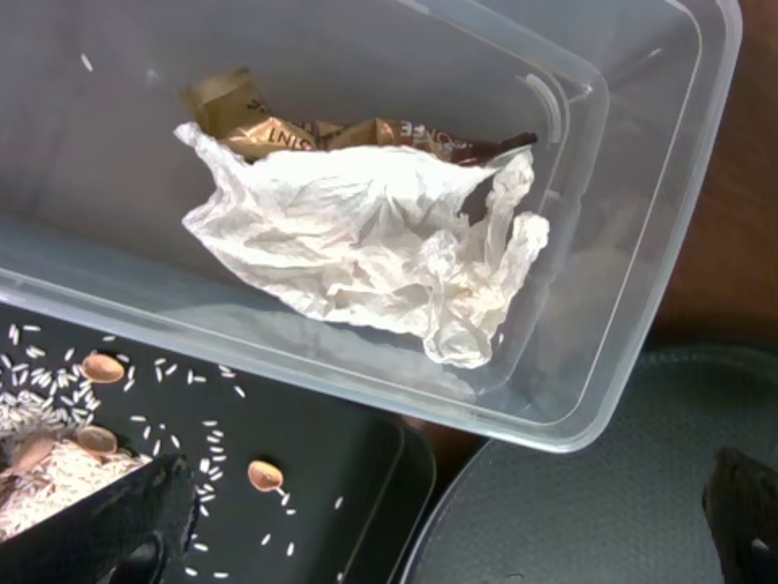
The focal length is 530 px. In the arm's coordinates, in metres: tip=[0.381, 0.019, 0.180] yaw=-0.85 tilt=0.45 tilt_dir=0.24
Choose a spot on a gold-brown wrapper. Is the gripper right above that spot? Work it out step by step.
Gold-brown wrapper: at (229, 107)
Going straight down, the gripper lands at: (377, 339)
Gap right in the image ≈ -0.064 m
Gap up in the image ≈ 0.103 m
Image right, in the arm's axes = (cos(yaw), sin(yaw)) = (cos(-0.85), sin(-0.85)) = (0.660, -0.751)
Image up, in the arm's axes = (-sin(yaw), cos(yaw)) = (0.751, 0.660)
Move = gap right · image right + gap up · image up = -0.064 · (0.660, -0.751) + 0.103 · (0.751, 0.660) = (0.035, 0.116) m
Target = tip + move = (0.381, 0.019) + (0.035, 0.116) = (0.416, 0.135) m
Distance to move = √(0.035² + 0.116²) = 0.121 m
Lined up (within 0.02 m)? 0.121 ≥ 0.02, so no
